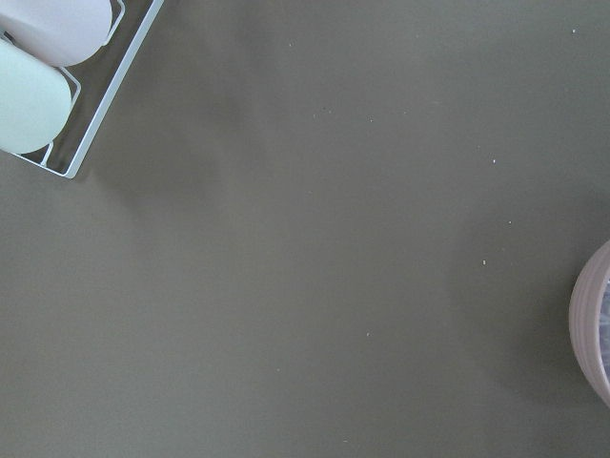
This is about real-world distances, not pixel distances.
What's the length of the vector from the spot at (257, 74) to the spot at (372, 135)? 4.9 inches.
Along the viewing direction, how far away is the spot at (34, 279)? 16.4 inches.
Compute the depth of the spot at (403, 333) in camera coordinates. 16.4 inches.
how far is the spot at (34, 279) from the spot at (257, 61) in real life 11.6 inches.
how far away is the spot at (107, 361) from the camera in this shot 16.2 inches.
How far does the camera sit from the spot at (372, 135)? 16.9 inches.
